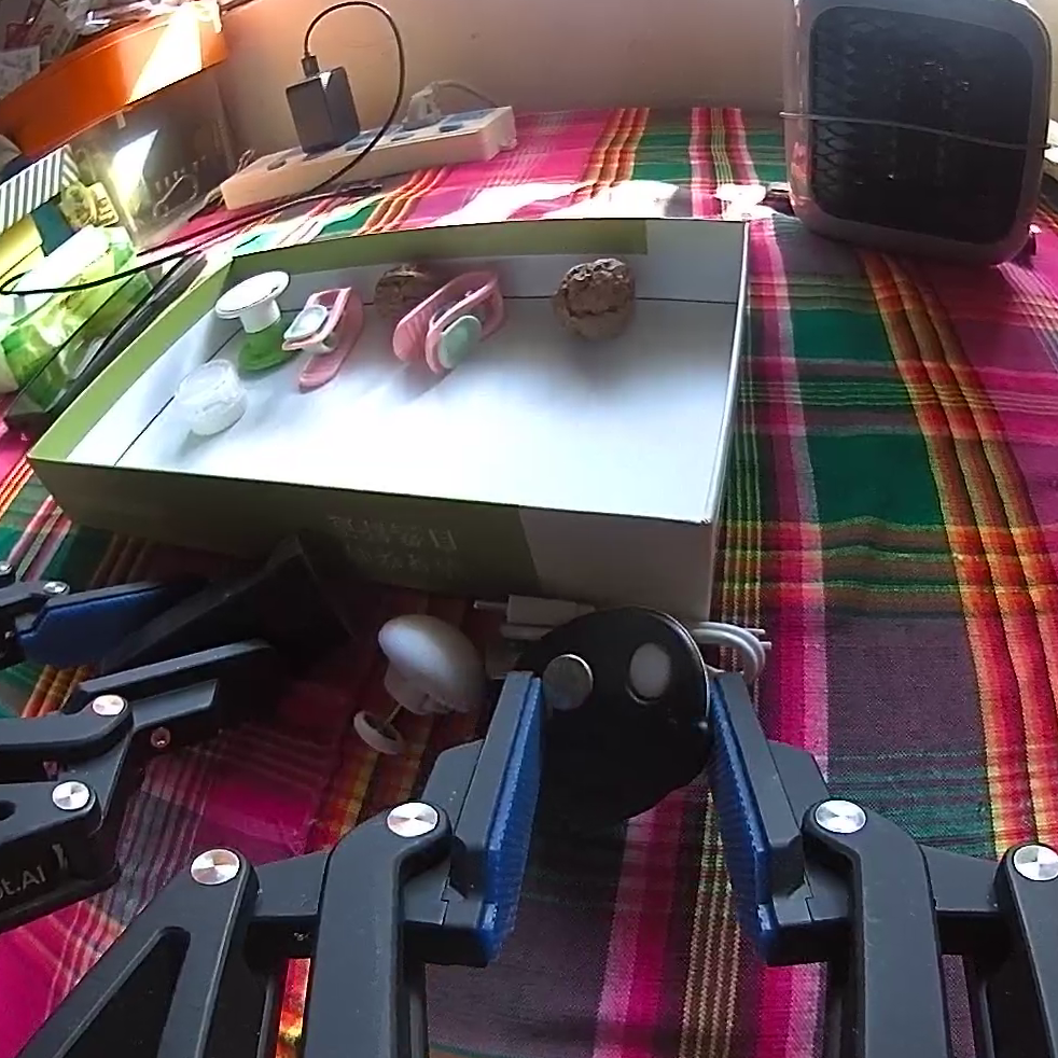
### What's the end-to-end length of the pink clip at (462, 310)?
~0.044 metres

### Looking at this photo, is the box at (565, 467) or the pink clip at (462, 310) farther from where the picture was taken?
the pink clip

